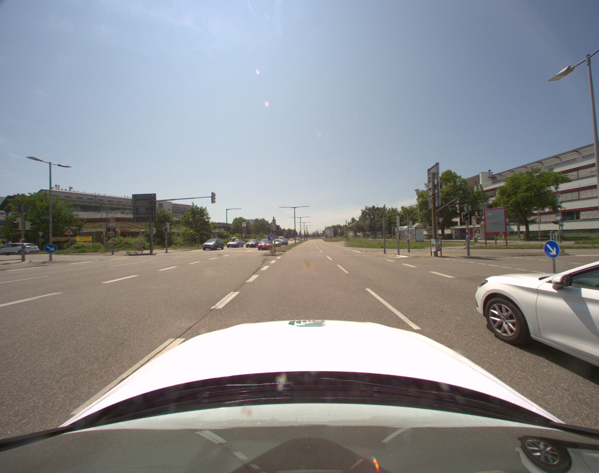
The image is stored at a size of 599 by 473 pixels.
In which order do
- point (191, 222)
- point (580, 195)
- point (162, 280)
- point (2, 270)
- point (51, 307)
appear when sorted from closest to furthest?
1. point (51, 307)
2. point (162, 280)
3. point (2, 270)
4. point (580, 195)
5. point (191, 222)

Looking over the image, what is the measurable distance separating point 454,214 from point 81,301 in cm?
5975

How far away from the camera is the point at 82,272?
10688mm

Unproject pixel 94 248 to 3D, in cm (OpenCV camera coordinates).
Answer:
(-2960, 184, 3168)

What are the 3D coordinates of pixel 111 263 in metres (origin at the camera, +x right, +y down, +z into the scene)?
(-12.60, 1.83, 14.67)

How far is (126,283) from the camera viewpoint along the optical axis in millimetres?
7914

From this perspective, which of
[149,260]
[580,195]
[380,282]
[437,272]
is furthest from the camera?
[580,195]

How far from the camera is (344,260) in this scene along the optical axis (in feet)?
49.0

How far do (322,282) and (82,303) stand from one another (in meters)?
6.41

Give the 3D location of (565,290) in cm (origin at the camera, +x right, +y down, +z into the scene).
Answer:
(291, 61, 250)

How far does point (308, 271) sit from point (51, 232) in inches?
1910

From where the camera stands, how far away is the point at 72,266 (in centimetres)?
1312

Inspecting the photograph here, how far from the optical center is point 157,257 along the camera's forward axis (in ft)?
62.0

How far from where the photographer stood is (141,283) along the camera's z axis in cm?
774

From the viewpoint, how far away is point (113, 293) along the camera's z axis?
6481 mm

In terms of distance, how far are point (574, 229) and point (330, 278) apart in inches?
1981

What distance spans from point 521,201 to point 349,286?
38911mm

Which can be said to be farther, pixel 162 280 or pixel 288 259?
pixel 288 259

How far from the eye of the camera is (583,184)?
3433 cm

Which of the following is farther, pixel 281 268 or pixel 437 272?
pixel 281 268

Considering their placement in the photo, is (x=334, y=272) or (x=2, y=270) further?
(x=2, y=270)

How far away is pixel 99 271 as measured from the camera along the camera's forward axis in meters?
11.1

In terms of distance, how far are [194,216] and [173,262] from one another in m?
38.8
